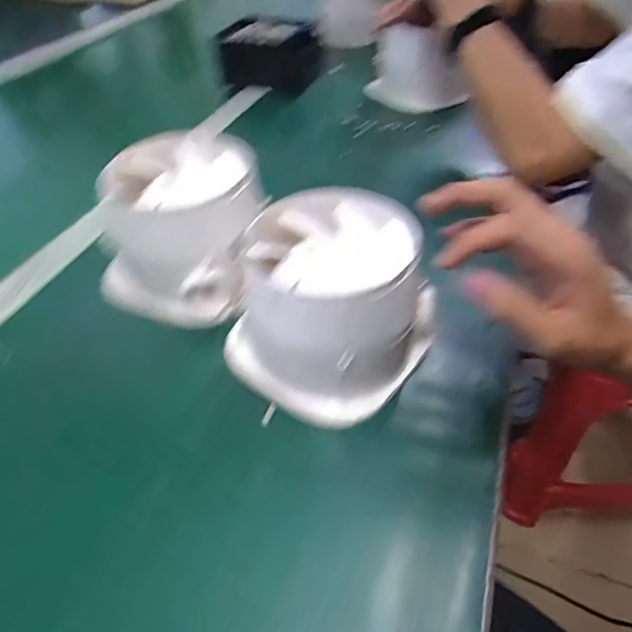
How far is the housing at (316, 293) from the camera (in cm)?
35.4
